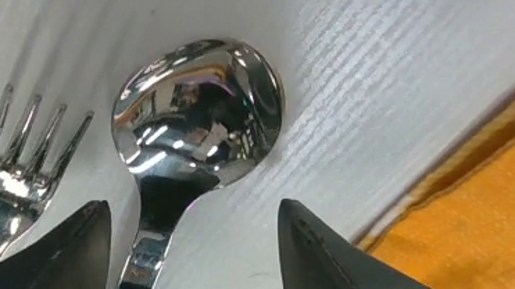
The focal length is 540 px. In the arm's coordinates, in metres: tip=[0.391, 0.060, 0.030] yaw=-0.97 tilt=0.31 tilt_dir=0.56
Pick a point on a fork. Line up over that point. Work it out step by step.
Fork: pixel (10, 189)
Going straight down, the gripper lands at: (192, 200)
Offset right in the image ≈ -0.055 m
Offset up in the image ≈ -0.001 m
Image right, in the arm's axes = (cos(yaw), sin(yaw)) = (cos(-0.97), sin(-0.97)) = (0.565, -0.825)
Image up, in the arm's axes = (-sin(yaw), cos(yaw)) = (0.825, 0.565)
Move = offset right × image right + offset up × image up = -0.055 × (0.565, -0.825) + (-0.001) × (0.825, 0.565) = (-0.032, 0.045) m
Goal = tip + move = (0.391, 0.060) + (-0.032, 0.045) = (0.359, 0.105) m
Distance to move = √((-0.032)² + 0.045²) = 0.055 m
Lined up before the move (within 0.02 m)? 0.055 ≥ 0.02, so no
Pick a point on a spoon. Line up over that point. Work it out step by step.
Spoon: pixel (196, 120)
Going straight down, the gripper lands at: (192, 200)
Offset right in the image ≈ 0.001 m
Offset up in the image ≈ 0.027 m
Image right, in the arm's axes = (cos(yaw), sin(yaw)) = (cos(-0.97), sin(-0.97)) = (0.565, -0.825)
Image up, in the arm's axes = (-sin(yaw), cos(yaw)) = (0.825, 0.565)
Move = offset right × image right + offset up × image up = 0.001 × (0.565, -0.825) + 0.027 × (0.825, 0.565) = (0.023, 0.014) m
Goal = tip + move = (0.391, 0.060) + (0.023, 0.014) = (0.414, 0.074) m
Distance to move = √(0.023² + 0.014²) = 0.027 m
Lined up before the move (within 0.02 m)? 0.027 ≥ 0.02, so no
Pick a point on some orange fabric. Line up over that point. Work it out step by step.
Orange fabric: pixel (512, 227)
Going straight down, the gripper lands at: (192, 200)
Offset right in the image ≈ 0.097 m
Offset up in the image ≈ -0.013 m
Image right, in the arm's axes = (cos(yaw), sin(yaw)) = (cos(-0.97), sin(-0.97)) = (0.565, -0.825)
Image up, in the arm's axes = (-sin(yaw), cos(yaw)) = (0.825, 0.565)
Move = offset right × image right + offset up × image up = 0.097 × (0.565, -0.825) + (-0.013) × (0.825, 0.565) = (0.044, -0.087) m
Goal = tip + move = (0.391, 0.060) + (0.044, -0.087) = (0.435, -0.027) m
Distance to move = √(0.044² + (-0.087)²) = 0.097 m
Lined up before the move (within 0.02 m)? 0.097 ≥ 0.02, so no
